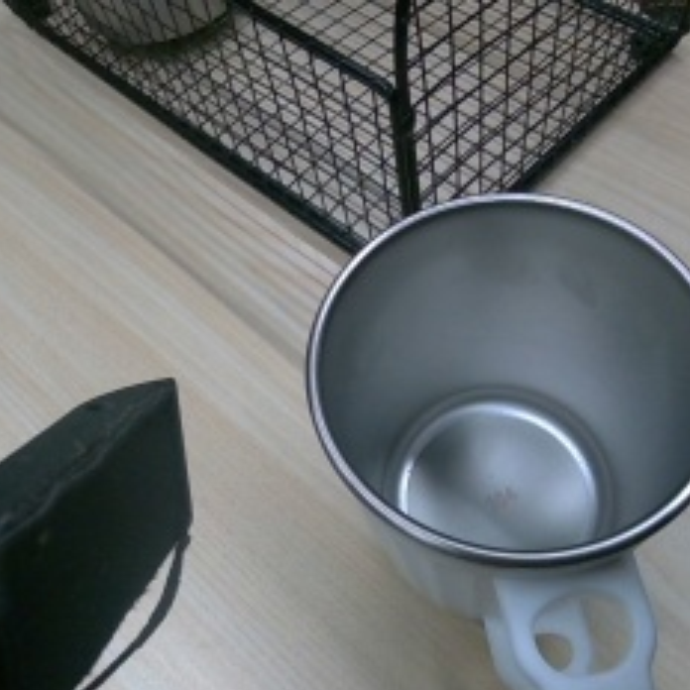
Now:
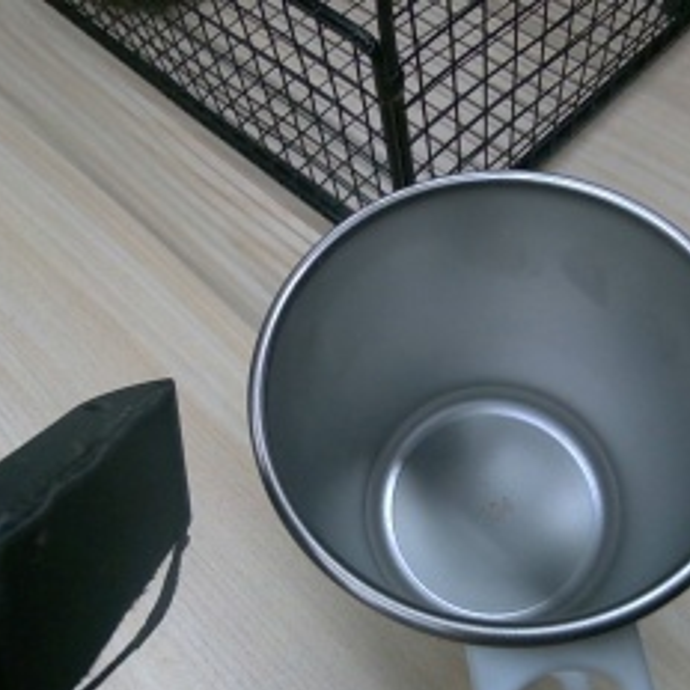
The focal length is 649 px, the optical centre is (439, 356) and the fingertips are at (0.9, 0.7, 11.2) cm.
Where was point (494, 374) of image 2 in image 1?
[497, 377]
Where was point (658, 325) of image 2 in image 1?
[643, 319]
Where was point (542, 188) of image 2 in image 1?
[542, 207]
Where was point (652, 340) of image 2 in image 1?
[638, 332]
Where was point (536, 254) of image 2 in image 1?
[537, 265]
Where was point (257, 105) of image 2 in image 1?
[270, 140]
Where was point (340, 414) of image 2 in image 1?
[366, 412]
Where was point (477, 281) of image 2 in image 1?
[486, 291]
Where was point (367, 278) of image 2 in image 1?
[393, 288]
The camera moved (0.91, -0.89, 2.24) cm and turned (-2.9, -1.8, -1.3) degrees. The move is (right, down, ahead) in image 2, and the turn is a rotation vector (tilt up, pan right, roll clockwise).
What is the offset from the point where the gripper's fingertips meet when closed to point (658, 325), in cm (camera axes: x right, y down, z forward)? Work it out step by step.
Match in image 1: (643, 319)
Lens distortion: small
Without the rotation = (643, 319) rotated by (2.9, 1.8, 1.3) degrees = (668, 290)
Disparity in y = 290 − 325 = -35 px
Pixels from centre = 290 − 356 = -66 px
Depth = (focal length × move down − pixels from centre × move ahead) / disparity = (649 × (-0.89) − (-66) × 2.24) / (-35) = (-577.61 − (-147.84)) / (-35) = -429.77 / (-35) = 12.3 cm
Right of the camera = (x − centre x) × depth / focal length = (658 − 439) × 12.3 / 649 = 4.2 cm
Down from the camera = (y − centre y) × depth / focal length = (325 − 356) × 12.3 / 649 = -0.6 cm
From the fingertips = (right, down, depth) − fingertips = (4.2, -0.6, 12.3) − (0.9, 0.7, 11.2) = (3.3, -1.3, 1.1) cm
Would closing now pinch that exact spot? maybe
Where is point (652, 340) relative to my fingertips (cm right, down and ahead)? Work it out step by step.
Match in image 1: (638, 332)
Lens distortion: small
Without the rotation = (638, 332) rotated by (2.9, 1.8, 1.3) degrees = (662, 303)
Disparity in y = 303 − 340 = -37 px
Pixels from centre = 303 − 356 = -53 px
Depth = (focal length × move down − pixels from centre × move ahead) / disparity = (649 × (-0.89) − (-53) × 2.24) / (-37) = (-577.61 − (-118.72)) / (-37) = -458.89 / (-37) = 12.4 cm
Right of the camera = (x − centre x) × depth / focal length = (652 − 439) × 12.4 / 649 = 4.1 cm
Down from the camera = (y − centre y) × depth / focal length = (340 − 356) × 12.4 / 649 = -0.3 cm
From the fingertips = (right, down, depth) − fingertips = (4.1, -0.3, 12.4) − (0.9, 0.7, 11.2) = (3.2, -1.0, 1.2) cm
Would closing now pinch that exact spot? maybe
